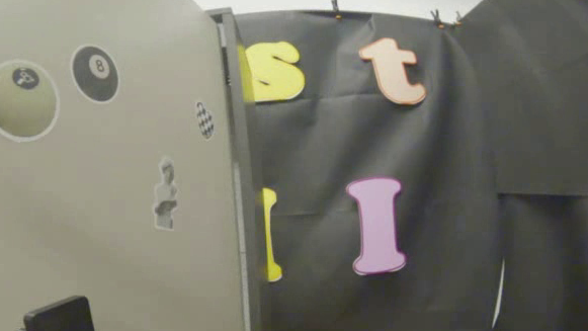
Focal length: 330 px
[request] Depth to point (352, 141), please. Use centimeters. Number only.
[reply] 100.8
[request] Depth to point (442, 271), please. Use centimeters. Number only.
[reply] 93.3
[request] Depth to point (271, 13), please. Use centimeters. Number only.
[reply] 110.2
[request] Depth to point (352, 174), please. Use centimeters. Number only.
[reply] 98.9
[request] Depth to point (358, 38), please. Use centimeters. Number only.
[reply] 107.3
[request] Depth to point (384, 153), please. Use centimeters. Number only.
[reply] 99.8
